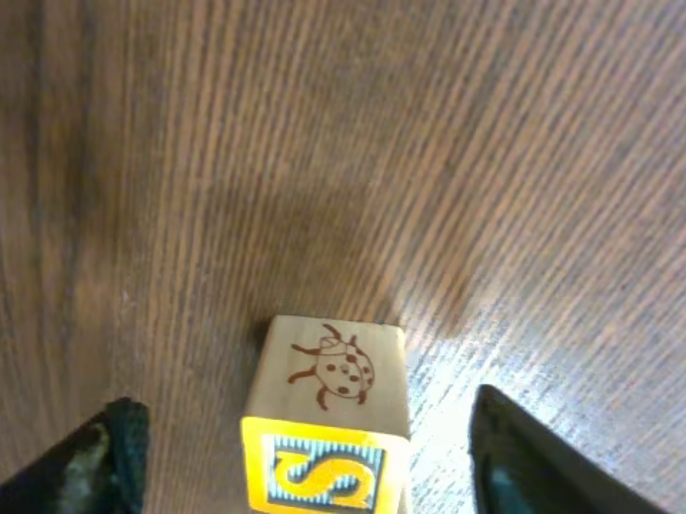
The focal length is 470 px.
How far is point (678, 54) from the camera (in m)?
0.071
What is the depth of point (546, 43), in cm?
7.3
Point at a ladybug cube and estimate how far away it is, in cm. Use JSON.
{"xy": [326, 421], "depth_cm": 8.3}
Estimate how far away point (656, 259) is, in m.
0.088
